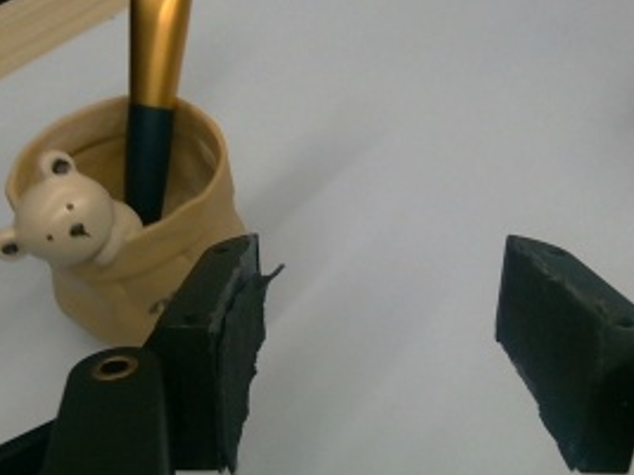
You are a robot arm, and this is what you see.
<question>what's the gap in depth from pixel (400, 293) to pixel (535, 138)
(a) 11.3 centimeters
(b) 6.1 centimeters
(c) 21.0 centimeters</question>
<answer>(b)</answer>
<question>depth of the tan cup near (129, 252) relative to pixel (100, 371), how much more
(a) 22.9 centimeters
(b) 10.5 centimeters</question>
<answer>(b)</answer>
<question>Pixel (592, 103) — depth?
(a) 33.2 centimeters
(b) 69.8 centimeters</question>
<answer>(a)</answer>
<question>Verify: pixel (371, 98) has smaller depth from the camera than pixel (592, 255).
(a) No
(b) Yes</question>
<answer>(a)</answer>
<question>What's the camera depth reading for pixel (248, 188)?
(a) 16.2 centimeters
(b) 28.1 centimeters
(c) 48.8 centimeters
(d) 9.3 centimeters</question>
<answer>(b)</answer>
